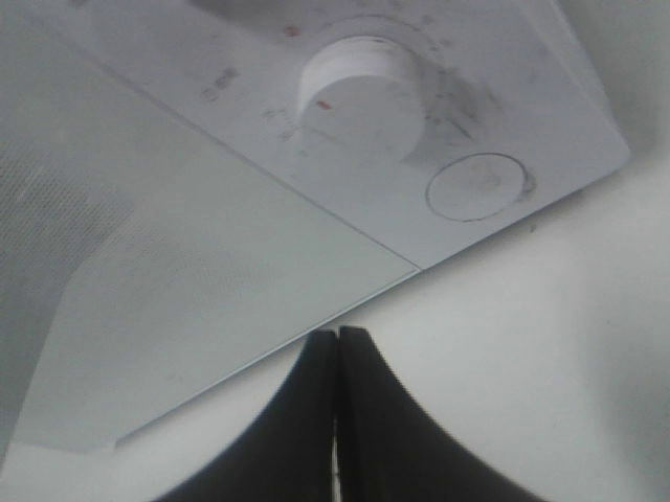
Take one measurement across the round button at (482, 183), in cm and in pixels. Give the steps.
Actual size: about 3.5 cm
Edges: (432, 209), (520, 165)
Size in pixels = sqrt((520 - 432)^2 + (209 - 165)^2) = 98 px
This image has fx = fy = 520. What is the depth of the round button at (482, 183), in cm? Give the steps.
Depth = focal length * actual size / size in pixels = 520 * 3.5 / 98 = 18.6 cm
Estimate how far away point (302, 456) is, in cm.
6.9
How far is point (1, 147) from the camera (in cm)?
17.7
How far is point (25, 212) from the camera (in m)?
0.203
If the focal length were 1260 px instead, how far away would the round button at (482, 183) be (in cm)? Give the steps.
Depth = focal length * actual size / size in pixels = 1260 * 3.5 / 98 = 45.0 cm
